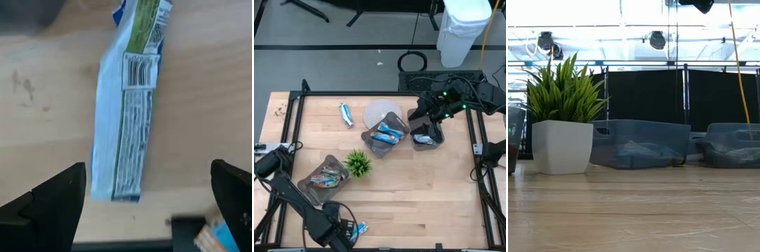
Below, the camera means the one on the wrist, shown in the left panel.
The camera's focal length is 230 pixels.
Operator: From this vantage point, how far off is the green-marked bar at x=127, y=126 (cm)? Reply in plain English.
Robot: The camera is separated from the green-marked bar at x=127, y=126 by 12.7 centimetres.
Operator: How far would I have to move to get from the green-marked bar at x=127, y=126 to pixel x=14, y=10 in a straight line (cm)? Reply in plain English.
Robot: The distance separating the green-marked bar at x=127, y=126 and pixel x=14, y=10 is roughly 10.1 centimetres.
Operator: Estimate depth: pixel x=8, y=158. [cm] Reply in plain English.
Robot: Looking through the camera, pixel x=8, y=158 is about 17.3 centimetres away.
